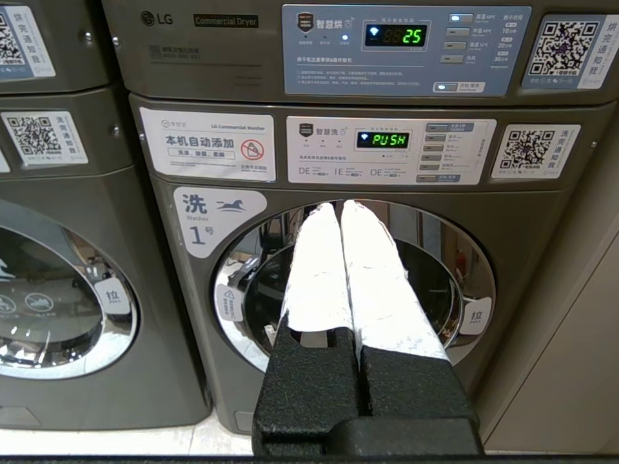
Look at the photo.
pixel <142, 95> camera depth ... 55.1 centimeters
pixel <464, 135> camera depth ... 56.0 centimeters
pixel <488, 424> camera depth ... 108.2 centimeters
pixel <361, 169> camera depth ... 59.6 centimeters
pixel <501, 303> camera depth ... 79.4 centimeters
